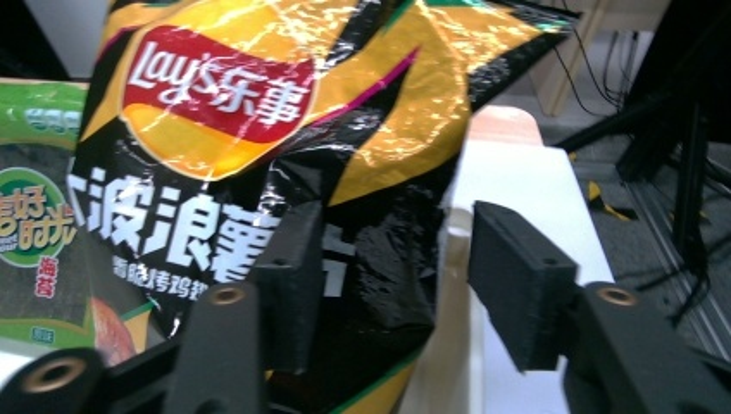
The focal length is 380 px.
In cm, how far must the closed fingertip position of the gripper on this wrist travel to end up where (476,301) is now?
4.7

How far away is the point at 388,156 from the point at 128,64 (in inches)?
3.23

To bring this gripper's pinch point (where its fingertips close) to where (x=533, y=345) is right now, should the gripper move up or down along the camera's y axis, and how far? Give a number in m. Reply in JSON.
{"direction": "down", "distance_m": 0.021}

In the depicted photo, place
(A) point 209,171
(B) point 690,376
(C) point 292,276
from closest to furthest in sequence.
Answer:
1. (B) point 690,376
2. (C) point 292,276
3. (A) point 209,171

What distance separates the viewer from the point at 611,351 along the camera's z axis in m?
0.054

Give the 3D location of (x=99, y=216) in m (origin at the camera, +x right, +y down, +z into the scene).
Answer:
(-0.086, 0.003, 0.121)

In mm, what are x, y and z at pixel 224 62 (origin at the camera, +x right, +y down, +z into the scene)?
(-40, -41, 106)

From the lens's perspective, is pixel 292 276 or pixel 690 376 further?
pixel 292 276

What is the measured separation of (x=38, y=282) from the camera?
18.8cm

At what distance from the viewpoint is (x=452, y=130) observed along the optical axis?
0.093 meters

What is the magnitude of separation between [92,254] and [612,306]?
0.478 ft

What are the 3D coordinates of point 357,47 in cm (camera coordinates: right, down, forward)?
(-0.2, -4.2, 9.8)

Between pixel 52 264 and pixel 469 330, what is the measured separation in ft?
0.661

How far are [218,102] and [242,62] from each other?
0.019 metres

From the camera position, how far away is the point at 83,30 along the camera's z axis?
130.1 cm

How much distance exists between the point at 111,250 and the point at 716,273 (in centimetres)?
133.4

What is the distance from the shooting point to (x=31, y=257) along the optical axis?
0.615 feet

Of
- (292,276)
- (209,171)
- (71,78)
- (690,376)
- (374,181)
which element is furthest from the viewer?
(71,78)

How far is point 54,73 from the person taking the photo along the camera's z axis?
4.154 ft

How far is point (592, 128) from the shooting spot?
3.551ft

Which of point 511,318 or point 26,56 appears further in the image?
point 26,56

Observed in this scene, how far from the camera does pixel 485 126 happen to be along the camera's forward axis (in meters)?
0.373

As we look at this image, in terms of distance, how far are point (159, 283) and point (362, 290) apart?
0.193 ft

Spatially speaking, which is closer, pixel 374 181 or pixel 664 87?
pixel 374 181

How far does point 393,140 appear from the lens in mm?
93

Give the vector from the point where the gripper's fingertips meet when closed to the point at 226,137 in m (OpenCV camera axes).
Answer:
(-0.052, -0.028, 0.004)

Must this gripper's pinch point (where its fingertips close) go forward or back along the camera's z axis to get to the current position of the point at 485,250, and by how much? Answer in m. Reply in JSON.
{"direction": "back", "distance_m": 0.023}
